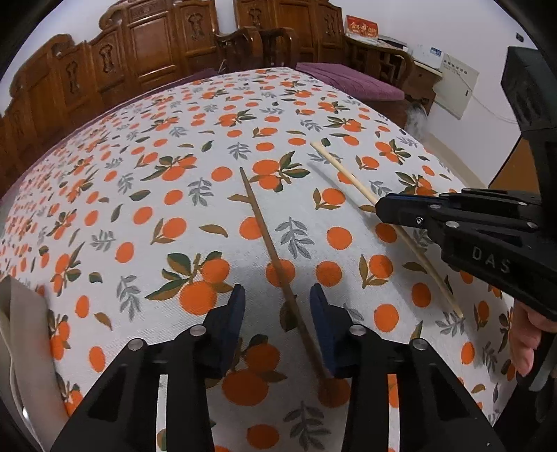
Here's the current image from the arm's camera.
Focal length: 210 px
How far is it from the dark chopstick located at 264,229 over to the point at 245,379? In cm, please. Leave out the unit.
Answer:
10.9
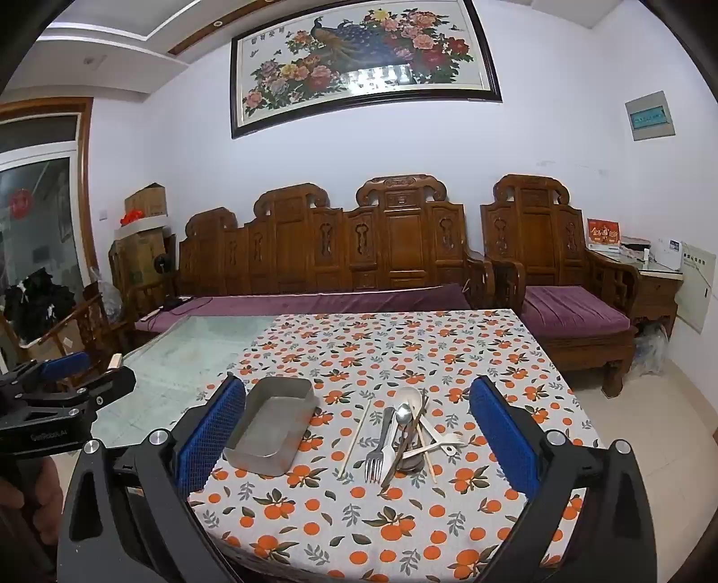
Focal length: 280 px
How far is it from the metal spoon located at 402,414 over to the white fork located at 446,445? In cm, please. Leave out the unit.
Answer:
10.0
